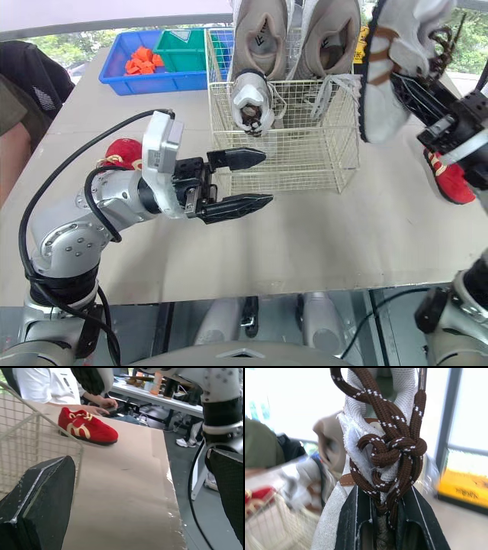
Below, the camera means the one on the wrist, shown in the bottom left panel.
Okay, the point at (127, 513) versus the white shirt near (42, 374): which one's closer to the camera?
the point at (127, 513)
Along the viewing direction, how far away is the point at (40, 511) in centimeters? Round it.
approx. 6 cm
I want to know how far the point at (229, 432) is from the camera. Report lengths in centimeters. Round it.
approx. 30 cm
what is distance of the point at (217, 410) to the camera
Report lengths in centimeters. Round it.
approx. 29 cm
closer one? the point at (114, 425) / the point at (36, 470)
the point at (36, 470)
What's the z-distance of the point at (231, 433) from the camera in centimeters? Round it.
approx. 30 cm
